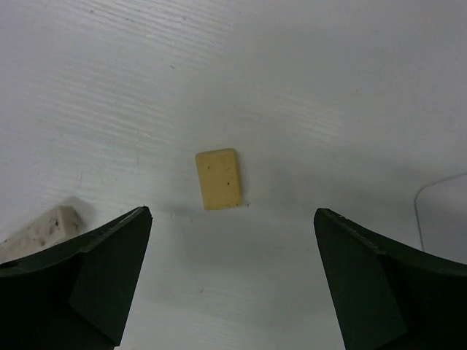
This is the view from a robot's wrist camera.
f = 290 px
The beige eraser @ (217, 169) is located 0.026 m from the end effector's fingertips.
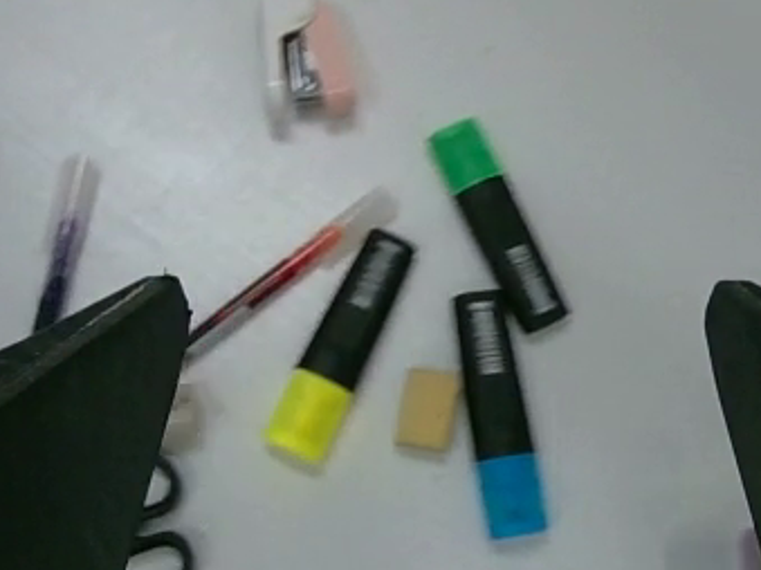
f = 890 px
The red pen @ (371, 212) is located 0.269 m from the end effector's fingertips.
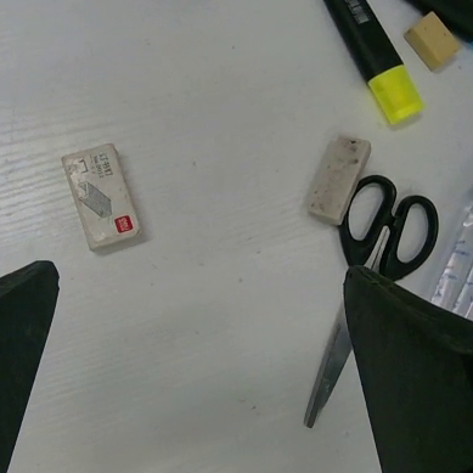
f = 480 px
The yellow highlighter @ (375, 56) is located 0.222 m from the end effector's fingertips.
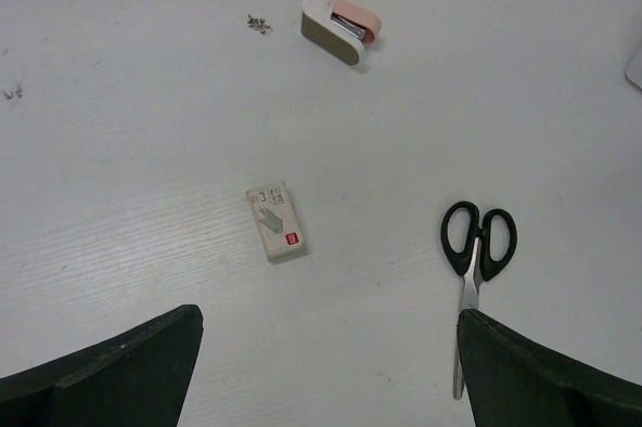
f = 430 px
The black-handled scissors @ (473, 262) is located 0.223 m from the end effector's fingertips.
